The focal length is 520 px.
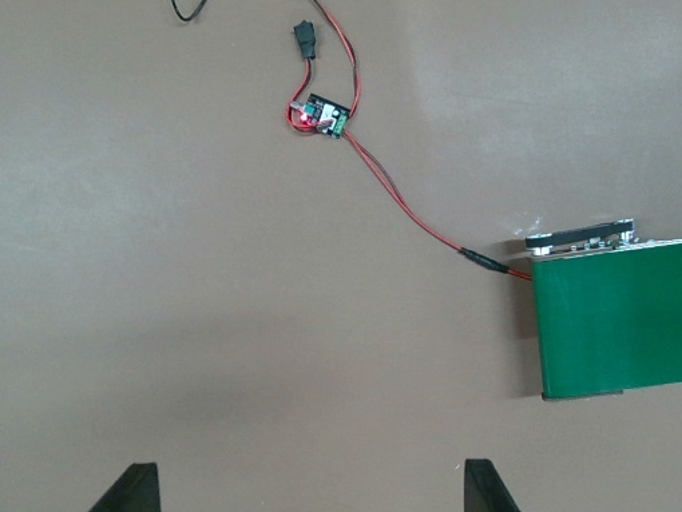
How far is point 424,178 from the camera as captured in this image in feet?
1.945

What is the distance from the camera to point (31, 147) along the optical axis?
0.612m

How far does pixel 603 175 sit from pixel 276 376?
0.445m

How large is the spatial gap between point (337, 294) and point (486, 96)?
0.279m

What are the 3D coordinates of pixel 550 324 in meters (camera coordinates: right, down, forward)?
(0.218, 0.071, 0.534)

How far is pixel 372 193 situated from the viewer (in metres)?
0.598

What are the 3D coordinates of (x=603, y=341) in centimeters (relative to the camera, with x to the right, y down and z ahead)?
(27.4, 8.9, 53.0)

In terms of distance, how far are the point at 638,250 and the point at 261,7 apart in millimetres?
478

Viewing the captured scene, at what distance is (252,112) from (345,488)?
467mm

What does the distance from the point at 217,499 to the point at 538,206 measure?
531 millimetres

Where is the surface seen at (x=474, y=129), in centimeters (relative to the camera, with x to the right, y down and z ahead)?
(14.9, -14.2, 58.5)

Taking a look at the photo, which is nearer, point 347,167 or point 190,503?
point 347,167

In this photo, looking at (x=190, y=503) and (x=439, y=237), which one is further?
(x=190, y=503)

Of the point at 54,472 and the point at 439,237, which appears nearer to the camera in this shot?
the point at 439,237

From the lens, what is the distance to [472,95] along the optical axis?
58.1 centimetres

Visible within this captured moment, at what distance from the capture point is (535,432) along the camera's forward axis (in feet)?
2.016

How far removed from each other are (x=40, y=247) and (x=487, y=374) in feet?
1.827

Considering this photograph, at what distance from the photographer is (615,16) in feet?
1.853

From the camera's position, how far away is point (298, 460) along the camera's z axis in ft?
2.079

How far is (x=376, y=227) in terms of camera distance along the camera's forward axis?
1.972ft

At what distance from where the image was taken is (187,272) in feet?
2.027
